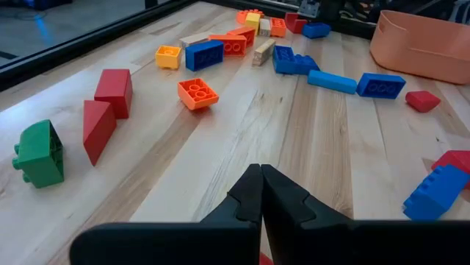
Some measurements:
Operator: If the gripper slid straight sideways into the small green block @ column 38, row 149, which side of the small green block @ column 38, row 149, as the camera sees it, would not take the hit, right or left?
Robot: Left.
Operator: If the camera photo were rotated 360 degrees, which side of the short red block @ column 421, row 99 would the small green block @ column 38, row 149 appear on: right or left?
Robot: Left.
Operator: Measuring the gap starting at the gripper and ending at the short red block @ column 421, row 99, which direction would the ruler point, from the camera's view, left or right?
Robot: Right.
